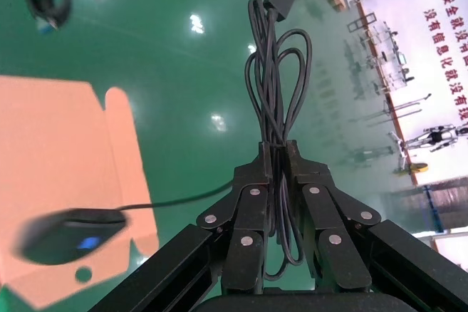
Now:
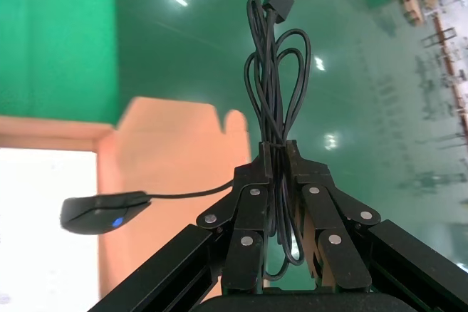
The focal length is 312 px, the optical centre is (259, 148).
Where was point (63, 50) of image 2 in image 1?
out of view
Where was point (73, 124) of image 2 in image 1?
out of view
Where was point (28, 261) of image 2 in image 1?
out of view
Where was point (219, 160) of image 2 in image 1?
[101, 136]
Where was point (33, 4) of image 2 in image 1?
out of view
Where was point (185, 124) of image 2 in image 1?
[59, 103]
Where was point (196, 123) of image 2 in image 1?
[73, 102]
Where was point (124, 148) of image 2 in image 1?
out of view
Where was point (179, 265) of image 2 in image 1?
on the gripper
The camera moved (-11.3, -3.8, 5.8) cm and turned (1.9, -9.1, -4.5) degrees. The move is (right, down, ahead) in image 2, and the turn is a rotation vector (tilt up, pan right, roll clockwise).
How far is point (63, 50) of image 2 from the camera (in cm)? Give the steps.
Match in image 1: out of view, so can't triangulate
Depth by eye: about 42.2 cm
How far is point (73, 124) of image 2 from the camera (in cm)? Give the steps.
Match in image 1: out of view, so can't triangulate
Depth by eye: about 35.2 cm
